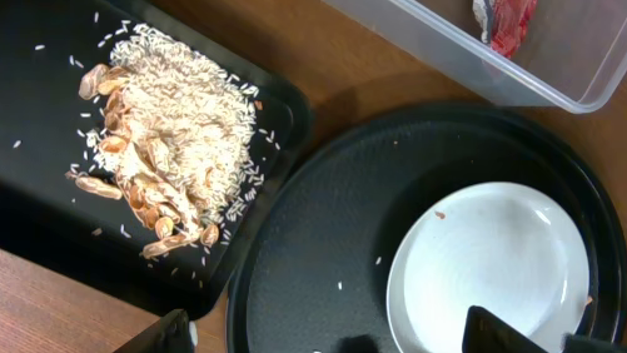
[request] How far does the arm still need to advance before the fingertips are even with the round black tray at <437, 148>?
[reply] 25.3 cm
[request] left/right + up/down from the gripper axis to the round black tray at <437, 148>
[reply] 9.0 cm right, then 5.0 cm down
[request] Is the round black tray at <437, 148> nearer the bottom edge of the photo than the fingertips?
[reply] no
